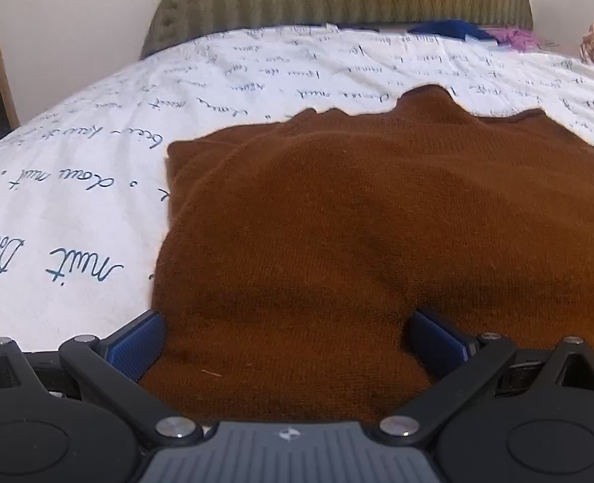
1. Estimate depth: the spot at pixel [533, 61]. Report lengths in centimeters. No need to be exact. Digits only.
53
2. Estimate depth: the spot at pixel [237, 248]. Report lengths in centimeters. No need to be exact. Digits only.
16
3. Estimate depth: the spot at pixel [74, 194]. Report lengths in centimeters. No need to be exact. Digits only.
20
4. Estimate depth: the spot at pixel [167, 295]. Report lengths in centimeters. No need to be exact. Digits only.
14
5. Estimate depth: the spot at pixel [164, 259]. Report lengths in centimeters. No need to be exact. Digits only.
15
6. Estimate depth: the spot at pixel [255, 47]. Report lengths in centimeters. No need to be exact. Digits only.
52
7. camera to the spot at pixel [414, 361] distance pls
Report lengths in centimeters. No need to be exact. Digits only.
12
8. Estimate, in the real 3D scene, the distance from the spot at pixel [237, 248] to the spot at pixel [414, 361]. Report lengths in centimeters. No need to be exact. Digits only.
8
